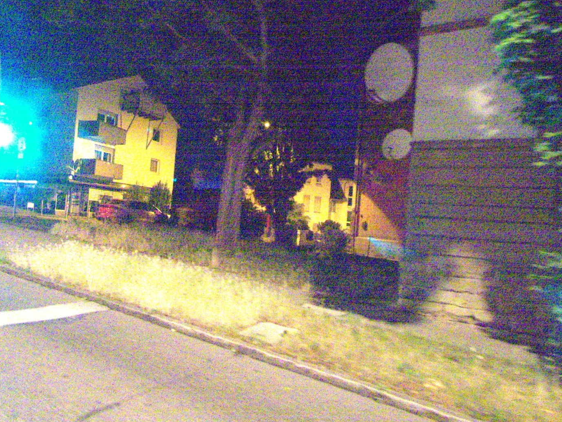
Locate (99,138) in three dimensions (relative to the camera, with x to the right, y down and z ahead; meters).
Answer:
(-13.69, -5.22, 29.31)

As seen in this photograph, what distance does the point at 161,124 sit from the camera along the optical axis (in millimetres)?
35763

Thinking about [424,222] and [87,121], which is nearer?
[424,222]

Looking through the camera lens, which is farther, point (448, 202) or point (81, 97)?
point (81, 97)

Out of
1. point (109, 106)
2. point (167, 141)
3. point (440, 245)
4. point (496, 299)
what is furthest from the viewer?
point (167, 141)

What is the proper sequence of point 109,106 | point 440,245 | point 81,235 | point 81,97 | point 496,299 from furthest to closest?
1. point 109,106
2. point 81,97
3. point 81,235
4. point 440,245
5. point 496,299

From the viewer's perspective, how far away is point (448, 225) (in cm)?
710

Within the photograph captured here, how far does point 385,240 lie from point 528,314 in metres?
14.1

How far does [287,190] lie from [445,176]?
1515cm

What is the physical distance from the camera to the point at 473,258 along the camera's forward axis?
6928 millimetres

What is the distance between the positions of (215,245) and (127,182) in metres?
23.9

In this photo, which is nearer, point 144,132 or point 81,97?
point 81,97

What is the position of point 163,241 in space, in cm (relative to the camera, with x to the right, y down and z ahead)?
(-361, 90, 1210)

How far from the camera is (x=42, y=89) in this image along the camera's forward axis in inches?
1242

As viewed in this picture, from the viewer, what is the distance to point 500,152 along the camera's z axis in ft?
22.4

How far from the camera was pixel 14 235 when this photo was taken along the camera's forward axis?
10.9 meters

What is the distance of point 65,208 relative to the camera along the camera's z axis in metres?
29.3

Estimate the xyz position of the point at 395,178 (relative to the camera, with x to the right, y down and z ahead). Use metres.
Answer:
(5.62, -1.53, 20.35)

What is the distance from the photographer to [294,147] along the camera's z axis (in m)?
20.9

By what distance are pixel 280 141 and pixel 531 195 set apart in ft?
50.2

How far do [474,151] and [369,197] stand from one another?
49.7 ft

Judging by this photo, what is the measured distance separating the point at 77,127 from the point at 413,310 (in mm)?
28079

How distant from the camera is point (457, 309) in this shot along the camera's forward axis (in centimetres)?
692
